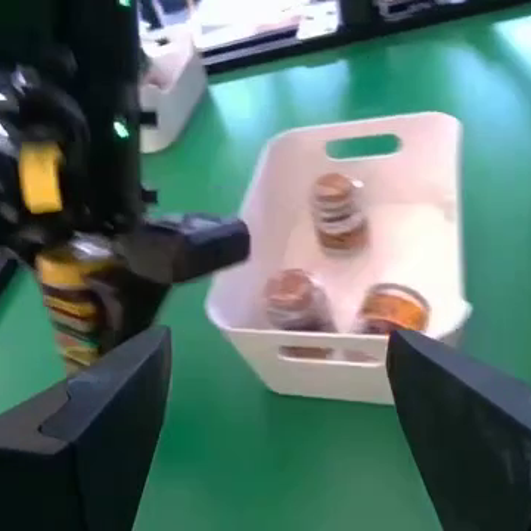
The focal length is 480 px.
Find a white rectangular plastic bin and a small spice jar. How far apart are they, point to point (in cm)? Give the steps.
White rectangular plastic bin: at (410, 177), depth ≈ 37.3 cm
Small spice jar: at (341, 223), depth ≈ 35.1 cm
Difference across the image ≈ 7.1 cm
Depth difference = 37.3 − 35.1 = 2.2 cm
Straight-line distance = √(difference across the image² + depth difference²) = √(7.1² + 2.2²) = 7.4 cm
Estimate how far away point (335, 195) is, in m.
0.341
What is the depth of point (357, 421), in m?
0.287
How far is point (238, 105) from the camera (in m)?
0.621
